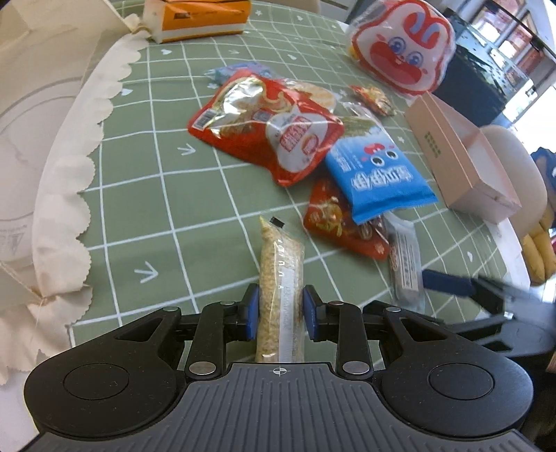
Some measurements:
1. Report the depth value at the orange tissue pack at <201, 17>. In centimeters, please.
About 27.2 cm.
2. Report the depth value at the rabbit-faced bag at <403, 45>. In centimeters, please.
About 36.0 cm.
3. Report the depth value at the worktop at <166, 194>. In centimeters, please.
About 18.0 cm.
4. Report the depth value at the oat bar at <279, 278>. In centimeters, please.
About 13.8 cm.
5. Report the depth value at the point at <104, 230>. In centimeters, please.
About 15.0 cm.
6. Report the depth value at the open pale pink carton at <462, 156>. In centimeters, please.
About 28.3 cm.
